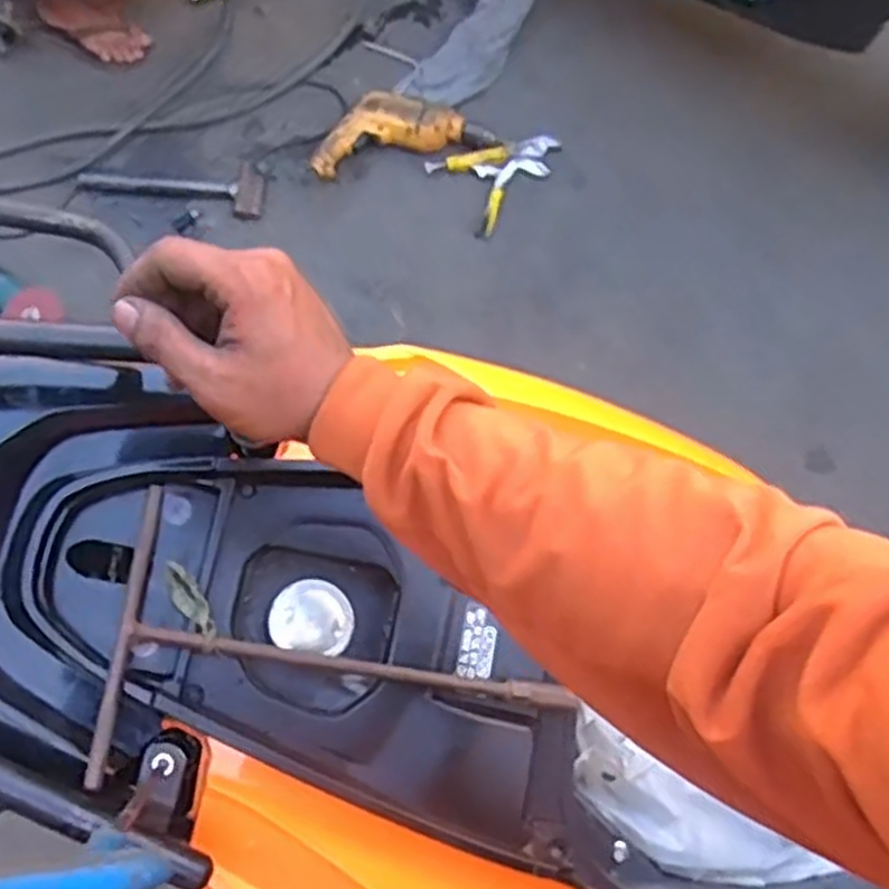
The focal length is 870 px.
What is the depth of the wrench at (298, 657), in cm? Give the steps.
Opposite edges: (83, 788), (579, 701)
Actual span across the line of sight ≈ 32.2 cm
Apparent span = √((579 - 83)² + (788 - 701)²) = 504 px
Distance from the camera = focal length · actual span / apparent span = 870 · 32.2 / 504 = 55.6 cm
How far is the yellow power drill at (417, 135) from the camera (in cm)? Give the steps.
Opposite edges: (311, 169), (492, 132)
Actual span across the line of sight ≈ 32.3 cm
Apparent span = √((492 - 311)² + (169 - 132)²) = 185 px
Distance from the camera = focal length · actual span / apparent span = 870 · 32.3 / 185 = 151.9 cm
